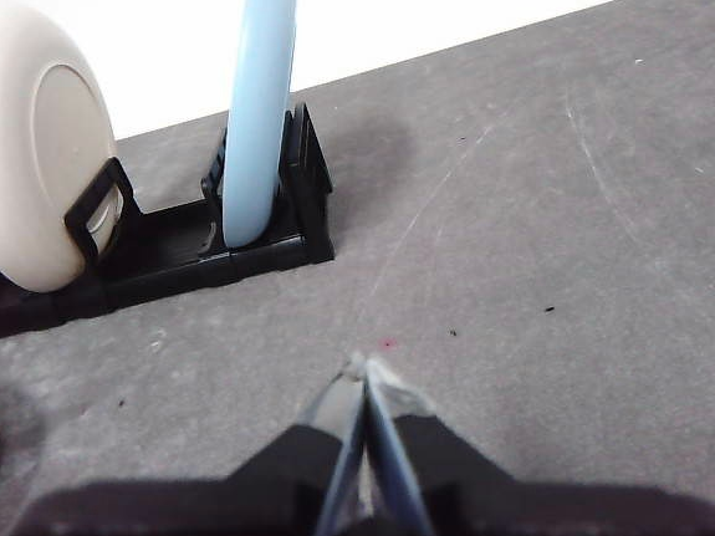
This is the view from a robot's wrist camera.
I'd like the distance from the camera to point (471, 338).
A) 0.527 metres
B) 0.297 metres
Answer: B
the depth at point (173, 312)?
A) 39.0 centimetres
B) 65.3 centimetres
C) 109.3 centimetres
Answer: A
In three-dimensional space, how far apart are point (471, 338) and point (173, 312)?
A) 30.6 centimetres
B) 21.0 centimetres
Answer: B
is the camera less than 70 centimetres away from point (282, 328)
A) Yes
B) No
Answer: A
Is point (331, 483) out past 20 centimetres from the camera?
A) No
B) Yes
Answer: A
